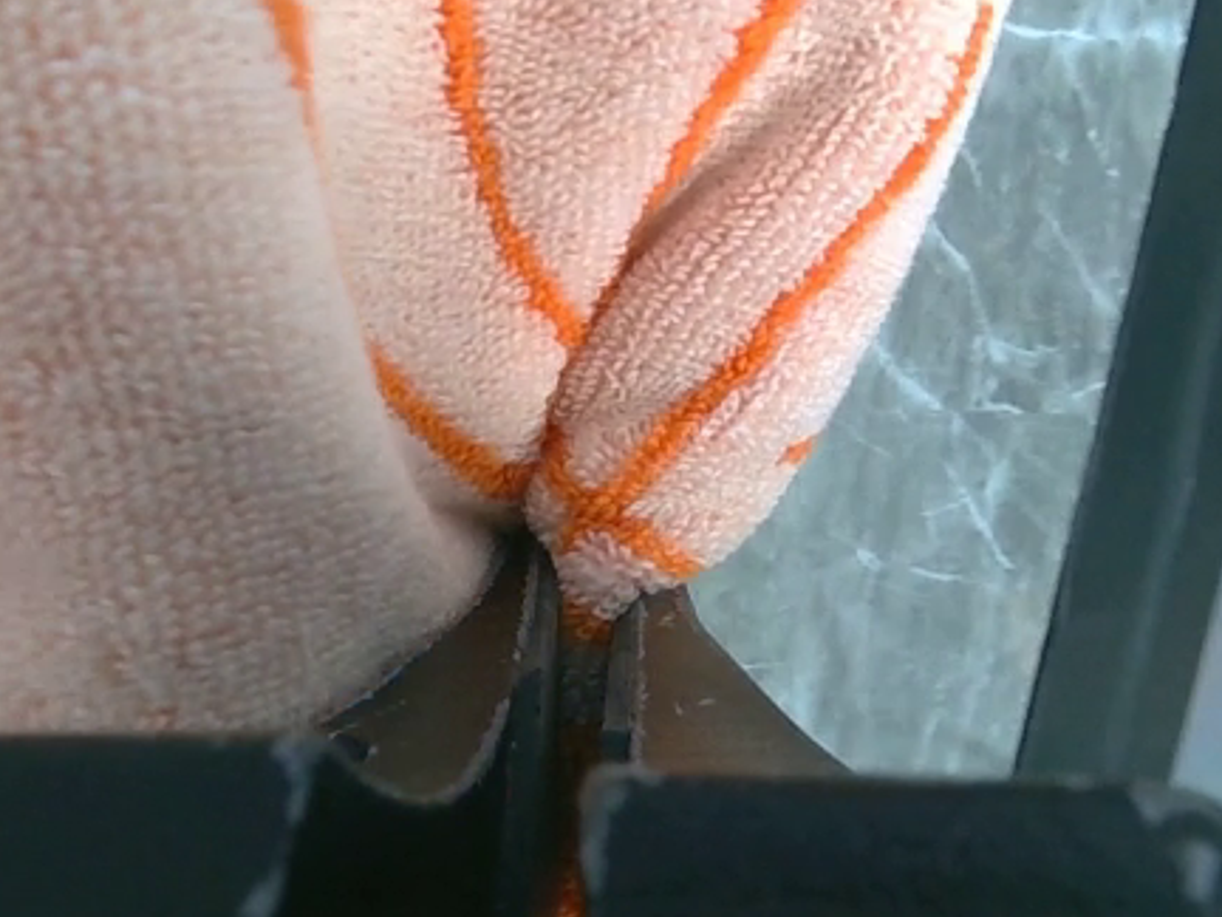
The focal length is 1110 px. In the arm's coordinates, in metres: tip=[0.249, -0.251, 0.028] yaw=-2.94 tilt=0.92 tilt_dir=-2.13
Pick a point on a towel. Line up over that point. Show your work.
Towel: pixel (318, 159)
Spot straight below the gripper: (511, 508)
Offset right in the image ≈ -0.049 m
Offset up in the image ≈ 0.053 m
Image right, in the arm's axes = (cos(yaw), sin(yaw)) = (cos(-2.94), sin(-2.94)) = (-0.980, -0.200)
Image up, in the arm's axes = (-sin(yaw), cos(yaw)) = (0.200, -0.980)
Move = offset right × image right + offset up × image up = -0.049 × (-0.980, -0.200) + 0.053 × (0.200, -0.980) = (0.059, -0.042) m
New position = tip + move = (0.249, -0.251) + (0.059, -0.042) = (0.308, -0.293) m
Distance to move = √(0.059² + (-0.042)²) = 0.072 m
Lined up before the move (within 0.02 m)? 0.072 ≥ 0.02, so no
